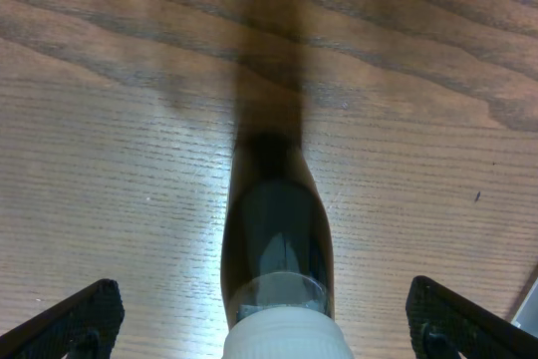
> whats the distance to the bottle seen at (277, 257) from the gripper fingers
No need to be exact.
2 cm
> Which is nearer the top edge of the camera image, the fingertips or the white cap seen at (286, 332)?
The fingertips
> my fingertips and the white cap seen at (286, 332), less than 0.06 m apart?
Yes
